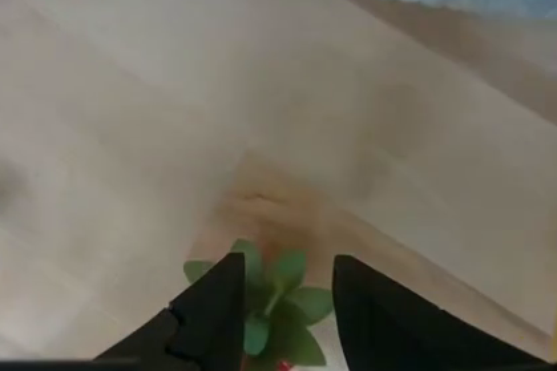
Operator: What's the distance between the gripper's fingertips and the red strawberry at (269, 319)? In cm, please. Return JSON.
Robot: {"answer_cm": 1.5}
